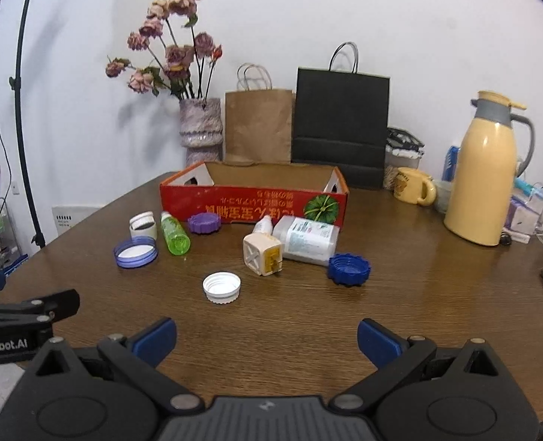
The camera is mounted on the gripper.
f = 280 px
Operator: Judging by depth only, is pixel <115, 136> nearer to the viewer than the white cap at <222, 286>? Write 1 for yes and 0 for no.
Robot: 0
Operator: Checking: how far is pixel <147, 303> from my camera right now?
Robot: ~28.1 cm.
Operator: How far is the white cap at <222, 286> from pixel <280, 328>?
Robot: ~7.9 cm.
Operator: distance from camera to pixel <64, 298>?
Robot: ~13.8 cm.
